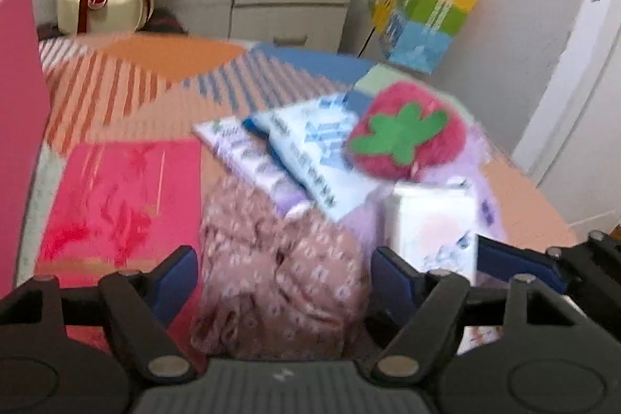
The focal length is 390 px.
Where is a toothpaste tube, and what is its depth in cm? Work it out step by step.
Location: (231, 144)
Opposite edges: (240, 177), (265, 153)
Size in the image = sqrt((265 - 240)^2 + (177 - 153)^2) = 35 px
Actual size ≈ 2.1 cm
Depth = focal length * actual size / size in the image = 390 * 2.1 / 35 = 23.4 cm
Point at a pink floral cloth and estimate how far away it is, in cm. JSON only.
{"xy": [287, 288], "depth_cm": 14.8}
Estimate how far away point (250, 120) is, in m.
0.262
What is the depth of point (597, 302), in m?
0.113
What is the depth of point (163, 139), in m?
0.258
